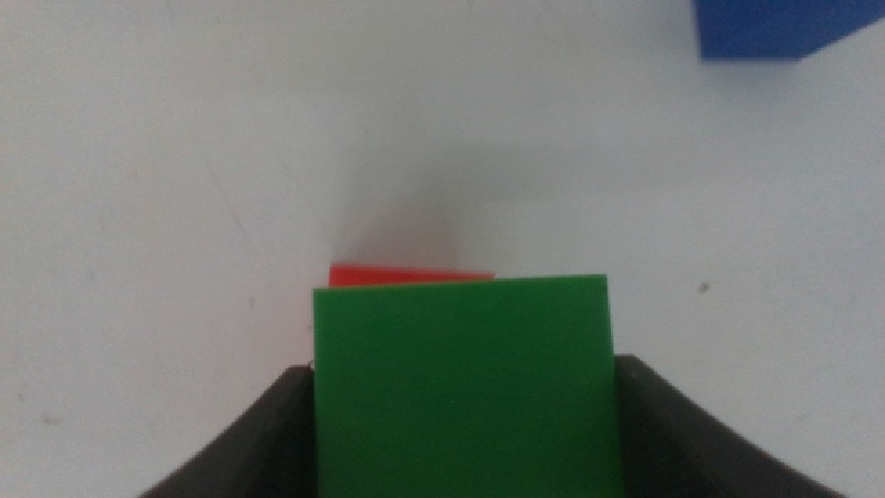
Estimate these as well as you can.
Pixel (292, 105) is 0 cm above the table.
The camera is 23 cm above the table.
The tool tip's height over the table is 11 cm.
